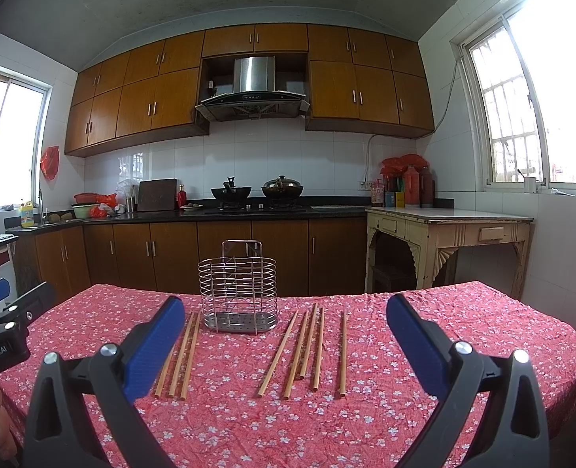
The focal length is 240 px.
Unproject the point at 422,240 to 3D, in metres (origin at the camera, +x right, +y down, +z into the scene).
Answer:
(0.502, 0.027, 0.814)

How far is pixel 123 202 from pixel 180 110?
1049 millimetres

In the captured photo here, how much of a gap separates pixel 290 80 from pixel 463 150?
1571 millimetres

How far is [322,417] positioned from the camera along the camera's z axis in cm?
21.5

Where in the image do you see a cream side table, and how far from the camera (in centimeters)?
(446, 230), 76.7 centimeters

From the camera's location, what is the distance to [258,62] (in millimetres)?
1570

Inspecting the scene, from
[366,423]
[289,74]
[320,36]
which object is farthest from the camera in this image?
[289,74]

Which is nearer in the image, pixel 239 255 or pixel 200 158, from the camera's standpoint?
pixel 239 255

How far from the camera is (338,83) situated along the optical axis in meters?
1.573

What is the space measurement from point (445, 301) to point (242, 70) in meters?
1.964

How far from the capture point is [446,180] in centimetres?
160.8

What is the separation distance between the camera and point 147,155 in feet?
6.398

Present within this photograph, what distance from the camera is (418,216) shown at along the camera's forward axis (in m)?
0.827

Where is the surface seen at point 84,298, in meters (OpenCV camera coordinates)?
(-0.531, 0.170, 0.450)

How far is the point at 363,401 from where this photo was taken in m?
0.235

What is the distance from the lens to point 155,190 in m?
1.930

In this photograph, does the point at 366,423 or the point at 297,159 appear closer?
the point at 366,423

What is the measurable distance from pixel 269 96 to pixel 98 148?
5.701 feet
